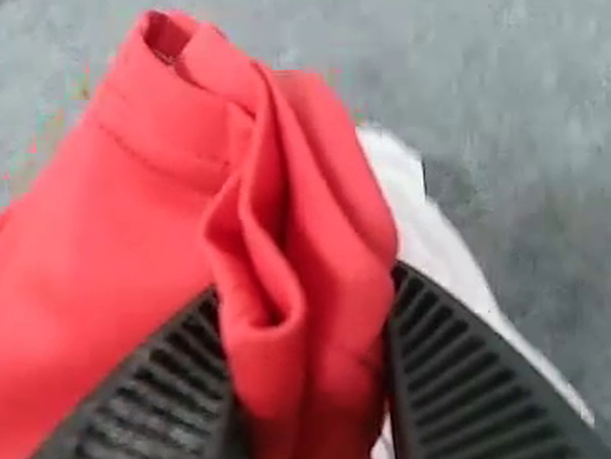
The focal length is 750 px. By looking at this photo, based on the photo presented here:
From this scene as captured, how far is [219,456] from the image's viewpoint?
0.304 feet

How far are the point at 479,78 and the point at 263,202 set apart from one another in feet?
0.71

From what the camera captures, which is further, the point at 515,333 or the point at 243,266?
the point at 515,333

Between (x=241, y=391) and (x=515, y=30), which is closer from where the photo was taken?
(x=241, y=391)

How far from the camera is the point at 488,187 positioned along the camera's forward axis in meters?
0.28

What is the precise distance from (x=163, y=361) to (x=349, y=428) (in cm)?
3.3

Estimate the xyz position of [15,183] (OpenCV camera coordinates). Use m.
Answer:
(-0.124, -0.020, 0.339)

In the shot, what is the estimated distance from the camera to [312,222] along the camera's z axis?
11.7cm

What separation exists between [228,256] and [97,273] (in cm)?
3.2

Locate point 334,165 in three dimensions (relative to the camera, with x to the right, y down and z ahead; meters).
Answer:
(0.005, -0.010, 0.120)

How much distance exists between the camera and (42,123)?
1.166 ft

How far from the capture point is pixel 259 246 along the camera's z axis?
0.365 ft

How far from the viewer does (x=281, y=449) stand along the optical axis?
11.3cm

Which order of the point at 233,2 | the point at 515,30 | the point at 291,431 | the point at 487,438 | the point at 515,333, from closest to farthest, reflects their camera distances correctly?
the point at 487,438
the point at 291,431
the point at 515,333
the point at 515,30
the point at 233,2

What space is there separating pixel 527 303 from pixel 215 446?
0.596 feet

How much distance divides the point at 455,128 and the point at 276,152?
0.639ft

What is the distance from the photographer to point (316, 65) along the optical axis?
335 mm

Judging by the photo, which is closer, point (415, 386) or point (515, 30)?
point (415, 386)

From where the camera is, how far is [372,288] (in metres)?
0.11

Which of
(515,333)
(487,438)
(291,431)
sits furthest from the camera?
(515,333)

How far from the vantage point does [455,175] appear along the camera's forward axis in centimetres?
28.6

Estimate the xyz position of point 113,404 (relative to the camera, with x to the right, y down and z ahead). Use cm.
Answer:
(-2.3, 2.1, 9.6)
